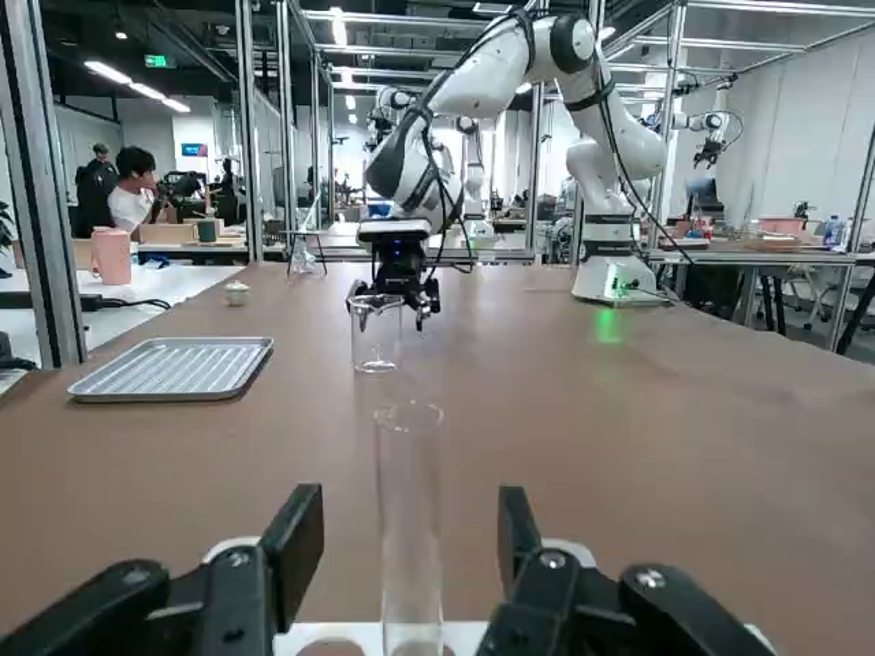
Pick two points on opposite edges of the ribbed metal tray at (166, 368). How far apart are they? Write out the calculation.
Real size ≈ 20.3 cm
Opposite edges: (94, 371), (257, 368)
Size in pixels = sqrt((257 - 94)^2 + (371 - 368)^2) = 163 px
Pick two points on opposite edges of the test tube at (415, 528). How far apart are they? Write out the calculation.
Real size ≈ 1.7 cm
Opposite edges: (380, 528), (438, 528)
Size in pixels = 438 - 380 = 58 px
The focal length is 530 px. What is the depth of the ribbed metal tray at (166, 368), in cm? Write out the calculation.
Distance = focal length * real size / size in pixels = 530 * 20.3 / 163 = 66.0 cm
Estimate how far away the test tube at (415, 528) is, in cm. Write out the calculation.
Distance = focal length * real size / size in pixels = 530 * 1.7 / 58 = 15.5 cm
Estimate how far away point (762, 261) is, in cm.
275.8
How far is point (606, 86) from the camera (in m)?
1.028
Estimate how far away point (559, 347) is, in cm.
87.4
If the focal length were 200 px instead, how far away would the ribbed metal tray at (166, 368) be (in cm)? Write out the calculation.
Distance = focal length * real size / size in pixels = 200 * 20.3 / 163 = 24.9 cm
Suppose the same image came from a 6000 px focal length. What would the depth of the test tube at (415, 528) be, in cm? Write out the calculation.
Distance = focal length * real size / size in pixels = 6000 * 1.7 / 58 = 175.9 cm
